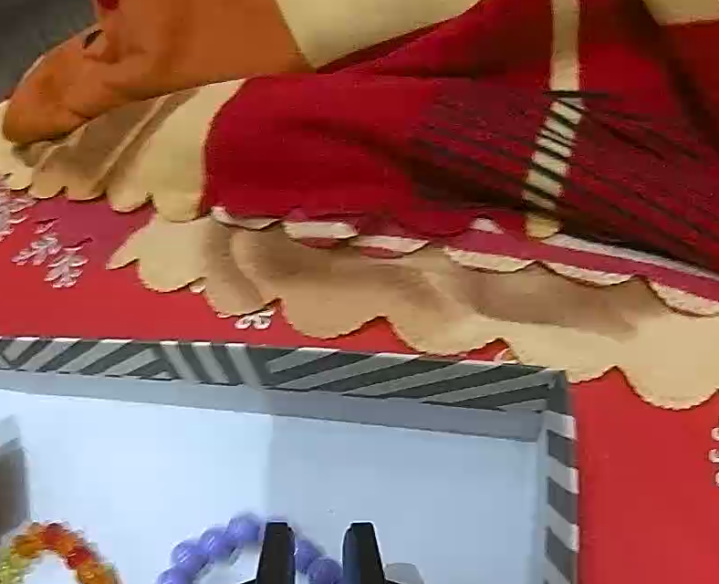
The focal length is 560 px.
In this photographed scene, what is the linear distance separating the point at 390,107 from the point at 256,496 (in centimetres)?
15.0

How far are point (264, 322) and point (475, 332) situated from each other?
73mm

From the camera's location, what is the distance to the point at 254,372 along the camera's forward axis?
0.499ft

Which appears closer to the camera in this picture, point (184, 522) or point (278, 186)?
point (184, 522)

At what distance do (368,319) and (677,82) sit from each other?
16.7 cm

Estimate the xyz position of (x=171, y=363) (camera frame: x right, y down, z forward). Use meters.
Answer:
(-0.054, 0.020, 0.156)

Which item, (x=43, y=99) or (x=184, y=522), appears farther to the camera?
(x=43, y=99)

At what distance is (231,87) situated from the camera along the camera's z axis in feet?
0.792

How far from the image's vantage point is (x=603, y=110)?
209 millimetres

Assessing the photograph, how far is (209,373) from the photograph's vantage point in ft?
0.512

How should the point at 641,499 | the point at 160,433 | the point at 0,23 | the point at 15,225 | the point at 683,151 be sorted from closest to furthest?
the point at 641,499 → the point at 160,433 → the point at 683,151 → the point at 15,225 → the point at 0,23

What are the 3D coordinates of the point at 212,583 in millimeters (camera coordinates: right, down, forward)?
(-41, 80, 137)

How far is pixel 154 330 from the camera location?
20.4 cm

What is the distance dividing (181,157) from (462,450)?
170mm

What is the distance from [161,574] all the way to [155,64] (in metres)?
0.245

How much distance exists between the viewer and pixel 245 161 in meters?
0.225

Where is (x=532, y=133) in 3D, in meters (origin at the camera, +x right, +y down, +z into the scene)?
(0.065, -0.061, 0.200)

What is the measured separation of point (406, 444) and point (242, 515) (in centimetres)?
5.2

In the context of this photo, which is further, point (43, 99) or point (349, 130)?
point (43, 99)

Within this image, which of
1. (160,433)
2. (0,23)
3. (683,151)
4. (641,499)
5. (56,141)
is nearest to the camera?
(641,499)

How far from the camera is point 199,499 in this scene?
0.154 m

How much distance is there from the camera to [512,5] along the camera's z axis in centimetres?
21.2

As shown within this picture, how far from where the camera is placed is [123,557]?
0.144m
